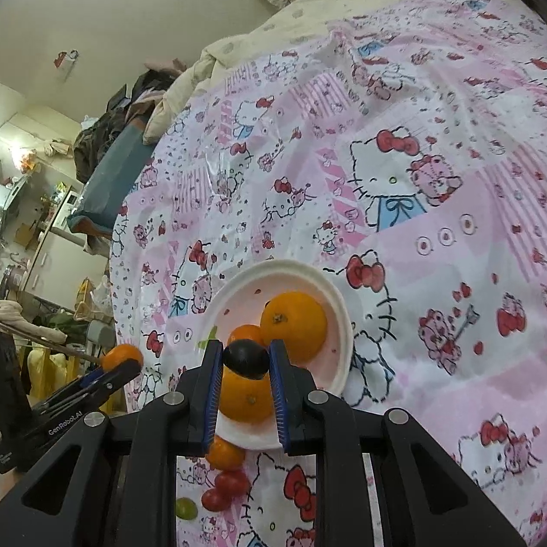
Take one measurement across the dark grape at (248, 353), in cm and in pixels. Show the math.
Actual size ≈ 1.8 cm
Edge pixels: (239, 375), (254, 341)
Apparent size = sqrt((254 - 239)^2 + (375 - 341)^2) = 37 px
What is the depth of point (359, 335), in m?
0.206
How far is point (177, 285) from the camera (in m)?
0.415
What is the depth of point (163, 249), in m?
0.499
